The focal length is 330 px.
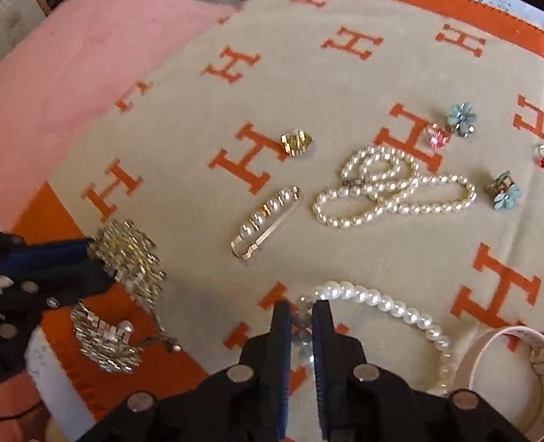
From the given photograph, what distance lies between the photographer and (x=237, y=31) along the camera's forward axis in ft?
0.972

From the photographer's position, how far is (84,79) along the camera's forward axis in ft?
1.982

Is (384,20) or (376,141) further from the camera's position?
(384,20)

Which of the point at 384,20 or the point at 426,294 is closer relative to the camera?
the point at 426,294

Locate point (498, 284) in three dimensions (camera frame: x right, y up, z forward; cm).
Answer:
(11.9, -3.4, 14.0)

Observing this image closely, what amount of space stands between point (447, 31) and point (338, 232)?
0.793 ft

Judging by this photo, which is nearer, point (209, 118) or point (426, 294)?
point (426, 294)

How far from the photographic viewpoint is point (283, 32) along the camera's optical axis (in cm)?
27.8

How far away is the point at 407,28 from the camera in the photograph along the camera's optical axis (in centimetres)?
25.0

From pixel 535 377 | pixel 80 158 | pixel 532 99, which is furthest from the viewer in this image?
pixel 80 158

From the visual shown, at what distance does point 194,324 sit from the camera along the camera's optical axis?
169 mm

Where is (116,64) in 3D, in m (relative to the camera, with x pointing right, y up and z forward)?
(-0.344, 0.338, 0.589)

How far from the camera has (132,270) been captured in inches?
5.25

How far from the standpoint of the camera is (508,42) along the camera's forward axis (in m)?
0.223

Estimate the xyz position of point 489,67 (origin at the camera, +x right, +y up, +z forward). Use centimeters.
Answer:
(18.4, 13.5, 21.0)

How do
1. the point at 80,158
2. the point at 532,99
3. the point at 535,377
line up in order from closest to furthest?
the point at 535,377, the point at 532,99, the point at 80,158

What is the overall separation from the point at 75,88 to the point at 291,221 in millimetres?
687

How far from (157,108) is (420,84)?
219mm

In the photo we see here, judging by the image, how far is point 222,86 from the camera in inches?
10.05

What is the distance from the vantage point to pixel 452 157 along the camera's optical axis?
180 millimetres

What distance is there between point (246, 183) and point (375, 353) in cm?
12.6

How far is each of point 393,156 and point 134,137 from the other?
0.205 metres

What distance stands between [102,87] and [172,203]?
519 millimetres
